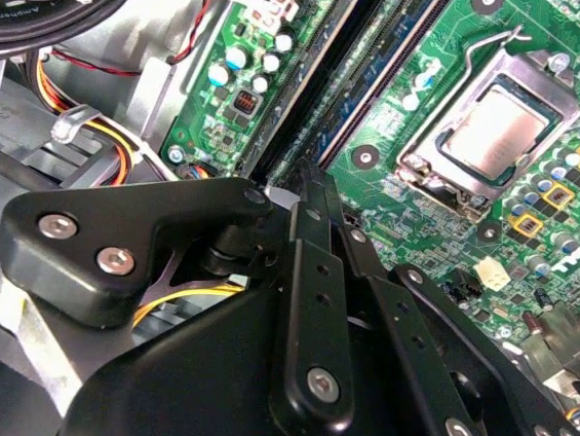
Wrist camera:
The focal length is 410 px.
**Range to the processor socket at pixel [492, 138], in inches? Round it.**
The depth is 7in.

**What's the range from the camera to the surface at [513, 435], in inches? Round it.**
3in from the camera.

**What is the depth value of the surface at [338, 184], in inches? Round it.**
It's 8in away.

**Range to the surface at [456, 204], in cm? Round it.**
Depth: 19cm.

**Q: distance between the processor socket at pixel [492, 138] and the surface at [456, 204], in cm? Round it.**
About 3cm, straight-line.

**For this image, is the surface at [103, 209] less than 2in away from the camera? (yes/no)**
No.

